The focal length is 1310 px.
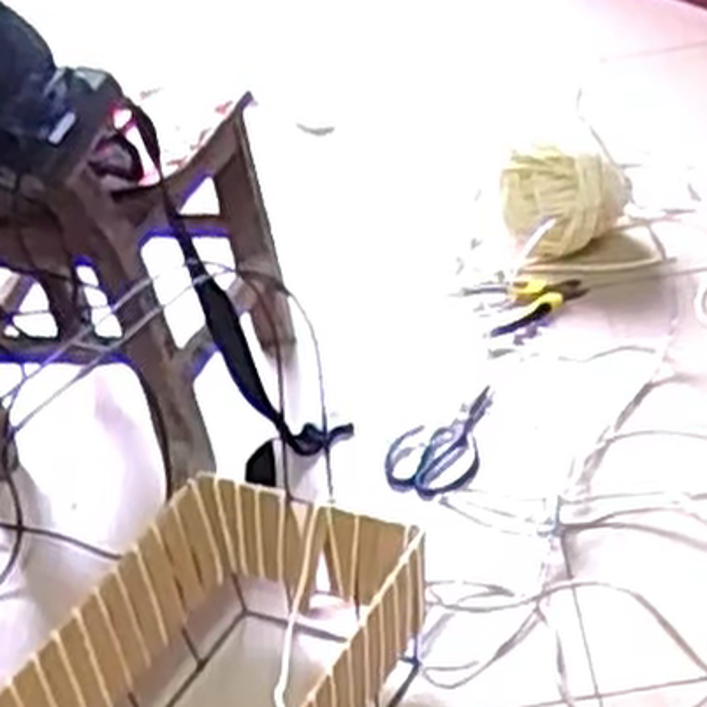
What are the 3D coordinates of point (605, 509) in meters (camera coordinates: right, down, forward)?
(0.238, 0.147, 1.214)

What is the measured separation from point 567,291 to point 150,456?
0.52 meters

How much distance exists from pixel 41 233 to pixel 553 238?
2.052 ft

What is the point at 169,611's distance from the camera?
3.711ft

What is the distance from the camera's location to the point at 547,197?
4.878ft

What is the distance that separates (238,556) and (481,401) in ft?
1.09

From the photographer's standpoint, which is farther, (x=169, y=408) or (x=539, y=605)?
(x=169, y=408)

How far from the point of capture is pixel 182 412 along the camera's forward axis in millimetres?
1305

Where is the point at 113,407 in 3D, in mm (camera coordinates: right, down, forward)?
(-268, 63, 1525)

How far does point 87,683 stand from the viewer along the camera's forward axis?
104.8cm

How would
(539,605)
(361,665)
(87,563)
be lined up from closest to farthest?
(361,665) → (539,605) → (87,563)

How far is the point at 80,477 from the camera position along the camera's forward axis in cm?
154.5

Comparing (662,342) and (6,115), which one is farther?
(662,342)

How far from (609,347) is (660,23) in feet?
2.70

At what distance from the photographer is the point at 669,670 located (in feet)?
3.42

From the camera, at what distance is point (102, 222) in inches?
46.33

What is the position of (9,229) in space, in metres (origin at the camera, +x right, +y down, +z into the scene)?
(-0.285, -0.101, 1.159)

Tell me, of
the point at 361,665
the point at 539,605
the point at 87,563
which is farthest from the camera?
the point at 87,563

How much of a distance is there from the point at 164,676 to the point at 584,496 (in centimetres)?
42.3

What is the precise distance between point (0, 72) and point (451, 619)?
559mm

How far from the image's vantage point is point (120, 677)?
1.08 metres

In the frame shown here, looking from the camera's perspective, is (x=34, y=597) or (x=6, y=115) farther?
(x=34, y=597)

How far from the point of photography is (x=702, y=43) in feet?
6.54
